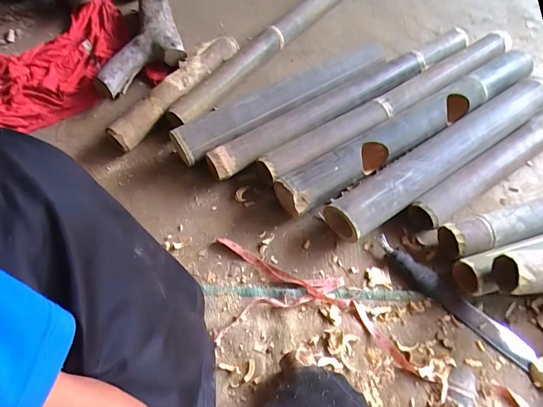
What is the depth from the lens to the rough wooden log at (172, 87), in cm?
76.8
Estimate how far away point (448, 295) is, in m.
0.570
